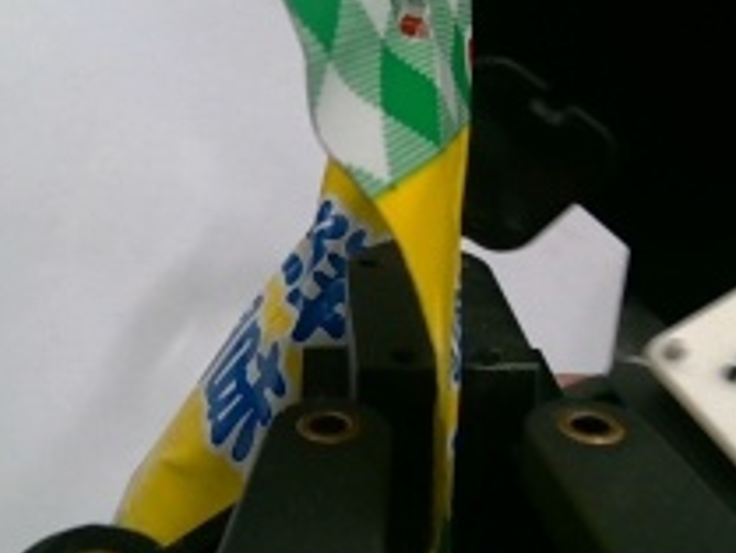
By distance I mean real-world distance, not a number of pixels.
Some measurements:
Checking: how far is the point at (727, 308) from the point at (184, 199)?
About 263 mm
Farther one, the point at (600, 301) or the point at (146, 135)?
The point at (600, 301)
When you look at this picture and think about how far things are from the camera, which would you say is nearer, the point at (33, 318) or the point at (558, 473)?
The point at (558, 473)
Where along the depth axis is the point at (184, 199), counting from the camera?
About 382 mm
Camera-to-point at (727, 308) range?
About 200 mm
